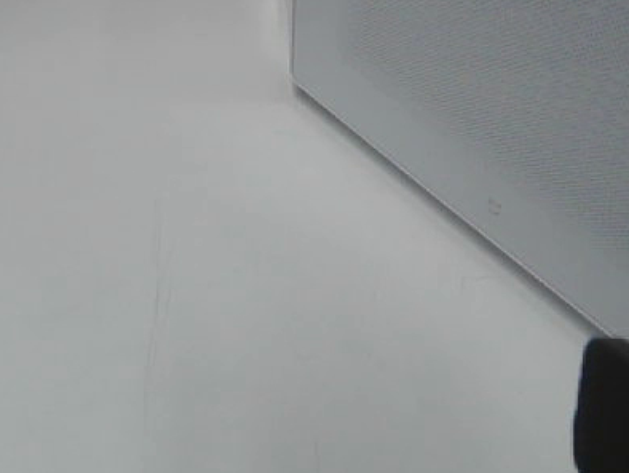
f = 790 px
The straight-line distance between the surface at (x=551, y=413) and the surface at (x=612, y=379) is 31 cm.
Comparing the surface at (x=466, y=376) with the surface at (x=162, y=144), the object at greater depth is the surface at (x=162, y=144).
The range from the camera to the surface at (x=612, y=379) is 11 cm.
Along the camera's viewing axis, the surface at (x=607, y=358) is 11 cm out.
